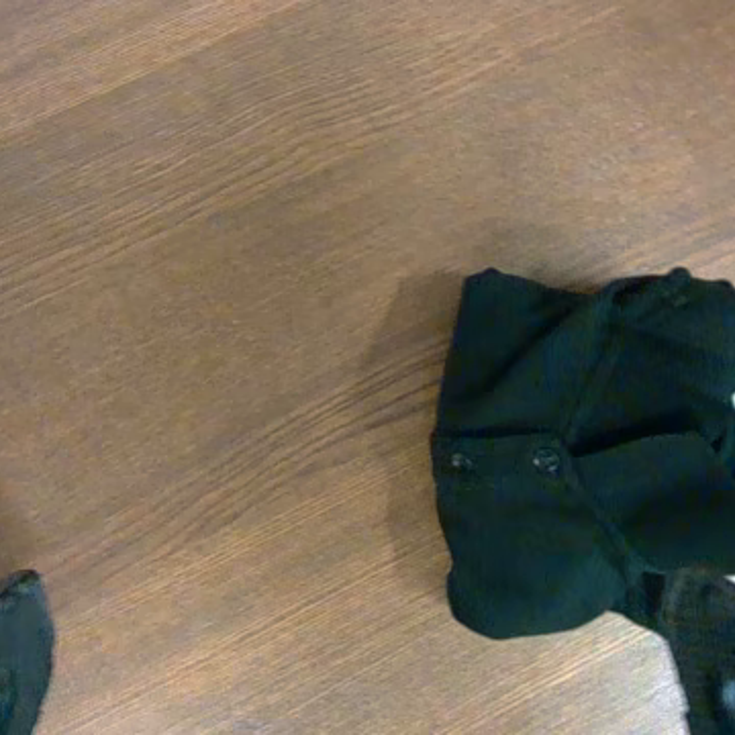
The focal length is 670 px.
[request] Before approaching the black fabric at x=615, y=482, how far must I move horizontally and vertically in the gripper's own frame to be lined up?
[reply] 121 millimetres right and 118 millimetres down
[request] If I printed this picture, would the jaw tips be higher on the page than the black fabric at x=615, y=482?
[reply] no
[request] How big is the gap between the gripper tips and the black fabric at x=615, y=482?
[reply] 257 millimetres
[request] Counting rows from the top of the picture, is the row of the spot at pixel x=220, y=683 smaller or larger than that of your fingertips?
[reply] larger
